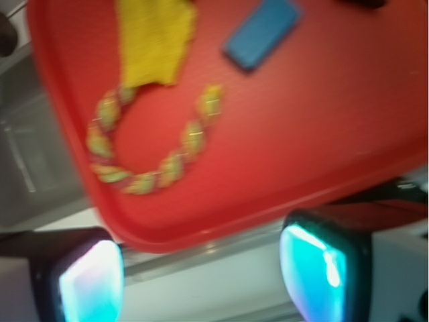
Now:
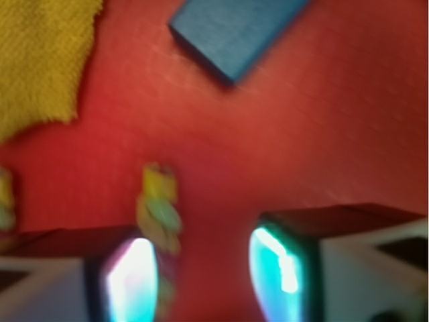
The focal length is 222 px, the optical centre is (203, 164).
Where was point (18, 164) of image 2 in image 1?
[134, 105]
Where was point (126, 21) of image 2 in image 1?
[202, 43]
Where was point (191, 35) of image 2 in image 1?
[232, 52]
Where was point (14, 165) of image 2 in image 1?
[132, 105]
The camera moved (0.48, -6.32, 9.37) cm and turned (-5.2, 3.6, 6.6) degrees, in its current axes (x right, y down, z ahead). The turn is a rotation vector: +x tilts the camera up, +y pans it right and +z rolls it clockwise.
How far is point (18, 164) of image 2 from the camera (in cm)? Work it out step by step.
Match in image 1: (134, 105)
Lens distortion: too large to triangulate
Estimated depth: about 9.7 cm
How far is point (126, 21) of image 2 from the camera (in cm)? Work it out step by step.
Match in image 1: (202, 43)
Lens distortion: too large to triangulate
Estimated depth: about 8.4 cm
